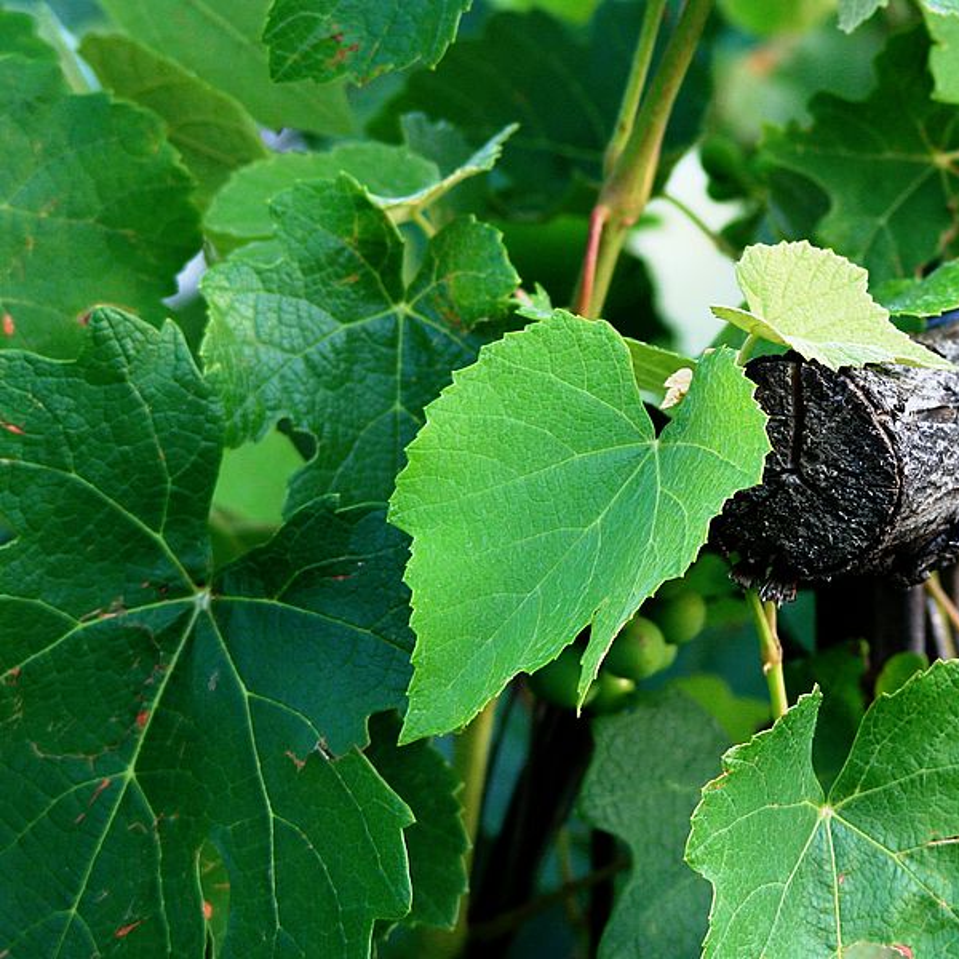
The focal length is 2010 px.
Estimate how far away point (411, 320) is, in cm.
54.4
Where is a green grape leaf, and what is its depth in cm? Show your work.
Pixel: (557, 505)
Endpoints: (406, 736), (713, 352)
Apparent span = √((713 - 406)² + (736 - 352)²) = 492 px
Real span ≈ 11.2 cm
Distance from the camera = focal length · real span / apparent span = 2010 · 11.2 / 492 = 45.8 cm
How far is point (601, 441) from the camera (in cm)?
47.3
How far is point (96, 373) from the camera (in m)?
0.504
